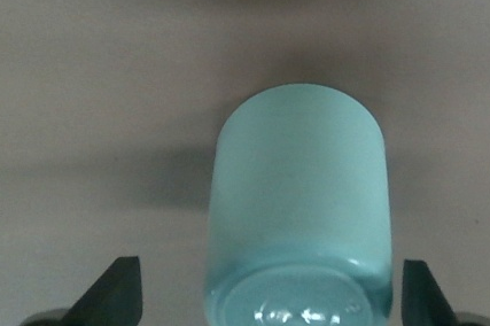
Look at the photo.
<question>What's the fingertip-to-target distance if the target is the mint cup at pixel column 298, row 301?</question>
<answer>Around 0.04 metres.</answer>
